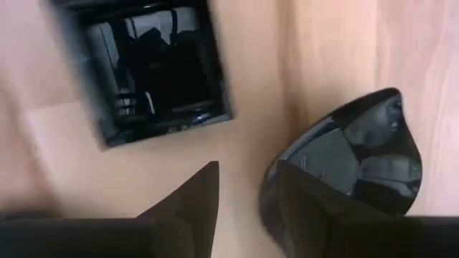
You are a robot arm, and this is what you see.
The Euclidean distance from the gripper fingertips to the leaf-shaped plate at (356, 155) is 5.4 centimeters.
